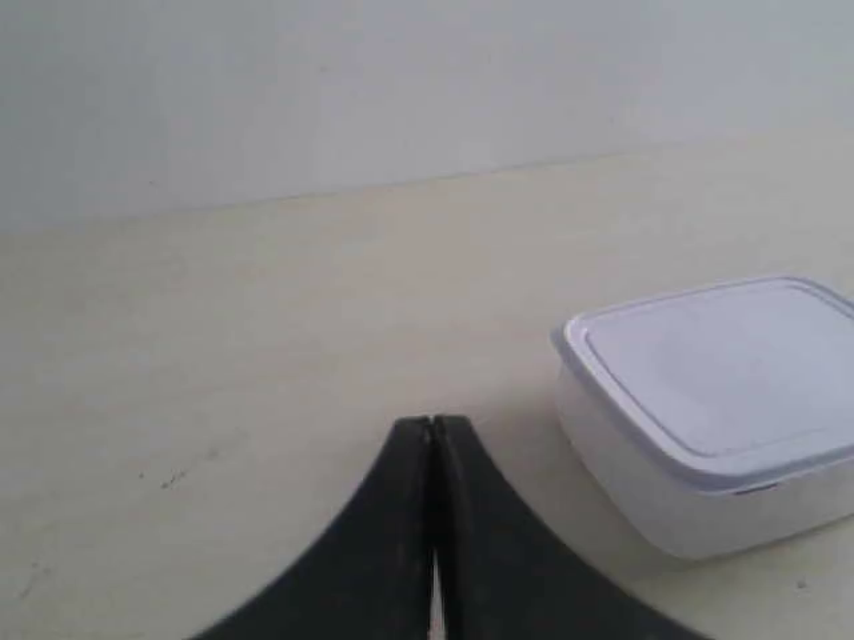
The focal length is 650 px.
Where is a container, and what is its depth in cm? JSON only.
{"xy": [714, 402], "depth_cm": 32.0}
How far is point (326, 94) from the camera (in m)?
0.635
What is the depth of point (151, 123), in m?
0.600
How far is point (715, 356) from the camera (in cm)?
34.9
